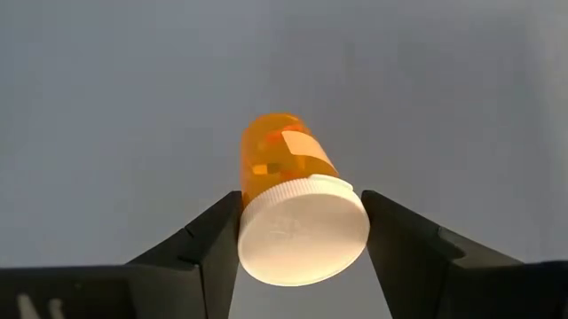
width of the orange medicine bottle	1.5 in.
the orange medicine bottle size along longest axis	2.6 in.
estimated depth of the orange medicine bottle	3.6 in.
